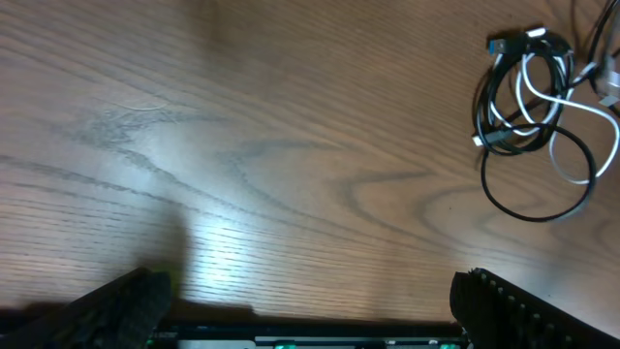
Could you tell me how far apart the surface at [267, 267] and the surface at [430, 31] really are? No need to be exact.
Approximately 27 centimeters
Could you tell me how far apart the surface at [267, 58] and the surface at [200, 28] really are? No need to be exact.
Approximately 5 centimeters
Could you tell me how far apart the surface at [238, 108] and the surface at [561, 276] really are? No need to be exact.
Approximately 54 centimeters
